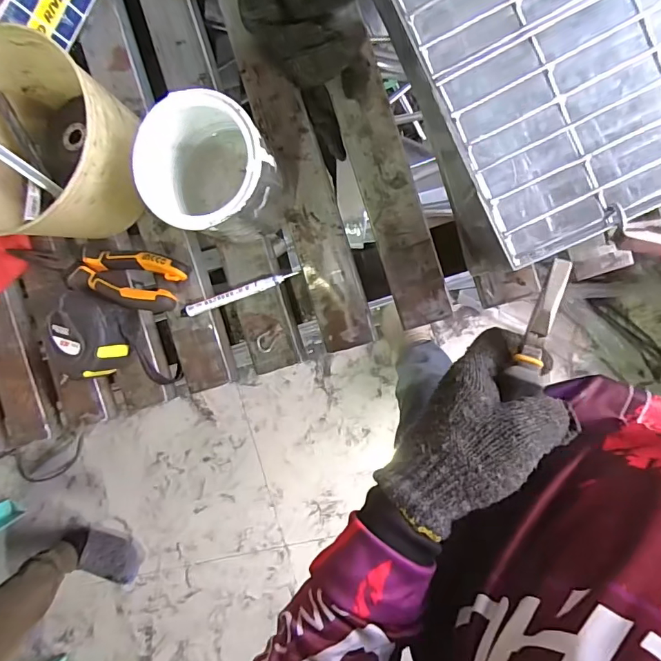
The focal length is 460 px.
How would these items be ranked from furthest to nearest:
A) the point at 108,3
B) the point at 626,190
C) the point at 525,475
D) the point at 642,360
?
the point at 642,360
the point at 108,3
the point at 626,190
the point at 525,475

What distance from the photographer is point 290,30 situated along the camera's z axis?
397 mm

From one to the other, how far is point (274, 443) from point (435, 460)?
1.162 metres

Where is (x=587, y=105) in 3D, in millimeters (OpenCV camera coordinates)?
(168, -147, 303)

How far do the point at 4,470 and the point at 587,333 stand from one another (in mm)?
1796

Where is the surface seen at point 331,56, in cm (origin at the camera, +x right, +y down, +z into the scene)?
(0.1, -23.7, 40.1)

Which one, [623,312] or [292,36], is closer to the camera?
[292,36]

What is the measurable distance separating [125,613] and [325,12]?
1.722 metres

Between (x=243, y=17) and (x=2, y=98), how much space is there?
0.742 feet

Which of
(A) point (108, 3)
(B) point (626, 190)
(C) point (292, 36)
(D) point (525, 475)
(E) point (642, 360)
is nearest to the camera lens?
(D) point (525, 475)

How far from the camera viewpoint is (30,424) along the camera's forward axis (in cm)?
49.6

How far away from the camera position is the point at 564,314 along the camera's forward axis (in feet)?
3.850

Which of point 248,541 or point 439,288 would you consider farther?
point 248,541

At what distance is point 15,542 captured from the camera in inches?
61.38

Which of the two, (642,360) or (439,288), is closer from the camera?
(439,288)

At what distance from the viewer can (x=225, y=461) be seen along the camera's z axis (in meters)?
1.420

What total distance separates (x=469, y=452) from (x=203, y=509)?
4.426 feet

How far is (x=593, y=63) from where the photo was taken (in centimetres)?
29.8

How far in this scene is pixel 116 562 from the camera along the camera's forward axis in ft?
4.763

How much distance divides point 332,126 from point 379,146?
5.7cm

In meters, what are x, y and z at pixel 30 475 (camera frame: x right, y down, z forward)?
(-0.967, 0.465, 1.495)

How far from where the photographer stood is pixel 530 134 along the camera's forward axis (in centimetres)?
30.8

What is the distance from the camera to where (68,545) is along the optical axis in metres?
1.406
